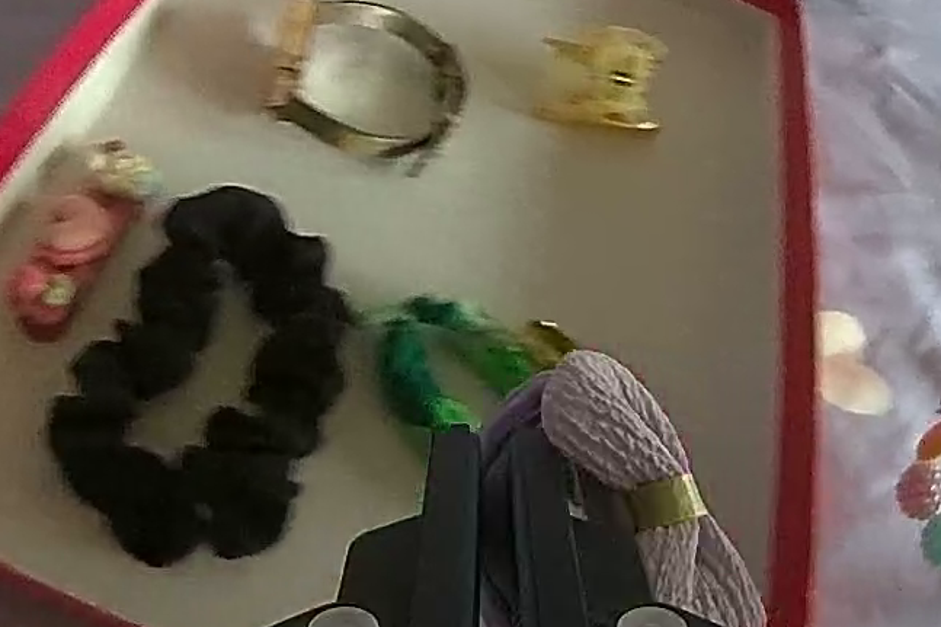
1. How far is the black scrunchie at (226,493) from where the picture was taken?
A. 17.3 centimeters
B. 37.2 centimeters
A
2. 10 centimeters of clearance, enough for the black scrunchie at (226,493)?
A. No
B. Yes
B
